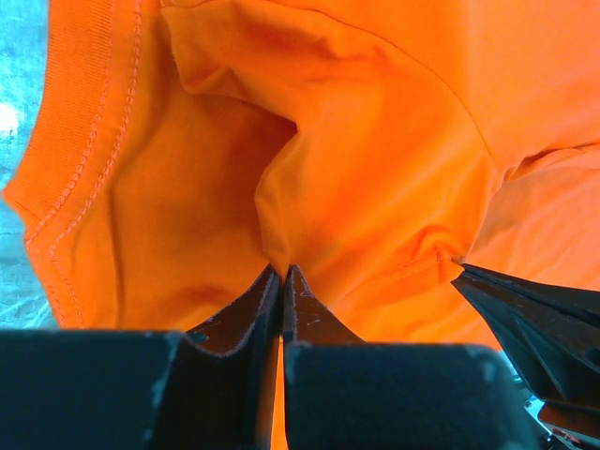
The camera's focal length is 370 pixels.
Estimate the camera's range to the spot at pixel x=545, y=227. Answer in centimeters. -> 32.9
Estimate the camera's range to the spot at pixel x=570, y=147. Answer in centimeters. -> 27.6
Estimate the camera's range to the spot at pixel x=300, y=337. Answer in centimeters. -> 7.7
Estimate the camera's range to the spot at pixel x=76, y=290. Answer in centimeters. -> 16.2
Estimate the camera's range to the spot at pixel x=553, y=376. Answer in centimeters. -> 17.8
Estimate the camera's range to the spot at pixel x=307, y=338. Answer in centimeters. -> 7.7
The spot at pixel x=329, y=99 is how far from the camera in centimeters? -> 15.6
